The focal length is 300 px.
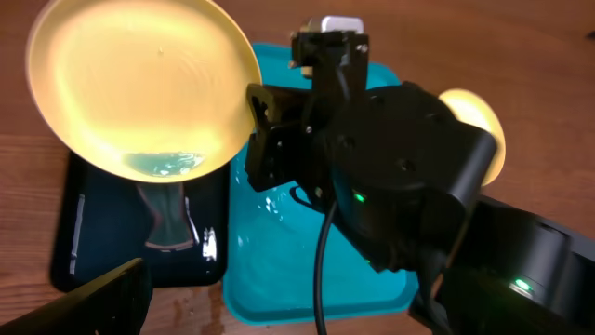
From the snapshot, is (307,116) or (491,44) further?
(491,44)

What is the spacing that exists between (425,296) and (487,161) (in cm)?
8.5

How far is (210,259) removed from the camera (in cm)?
39.6

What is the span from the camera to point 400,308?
17.97 inches

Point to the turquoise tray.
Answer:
(308, 280)

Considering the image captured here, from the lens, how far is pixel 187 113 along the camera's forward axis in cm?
29.4

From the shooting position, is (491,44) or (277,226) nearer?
(277,226)

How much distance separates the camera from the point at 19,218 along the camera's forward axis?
34.7cm

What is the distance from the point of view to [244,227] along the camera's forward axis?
0.423 meters

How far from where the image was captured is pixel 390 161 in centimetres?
12.7

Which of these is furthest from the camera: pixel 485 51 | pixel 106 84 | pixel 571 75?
pixel 571 75

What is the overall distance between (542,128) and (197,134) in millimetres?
753

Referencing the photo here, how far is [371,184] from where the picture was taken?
0.124 metres

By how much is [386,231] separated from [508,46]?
30.90 inches

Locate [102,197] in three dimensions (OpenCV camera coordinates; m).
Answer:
(-0.246, 0.037, 0.374)

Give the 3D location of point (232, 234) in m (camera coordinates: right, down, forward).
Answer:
(-0.092, 0.092, 0.416)

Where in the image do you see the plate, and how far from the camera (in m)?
(140, 84), 0.267 m

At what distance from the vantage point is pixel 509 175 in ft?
2.002

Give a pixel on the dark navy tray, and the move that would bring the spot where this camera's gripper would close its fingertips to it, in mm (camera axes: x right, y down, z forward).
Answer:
(93, 243), offset (-248, 57, 266)

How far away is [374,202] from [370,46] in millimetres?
517
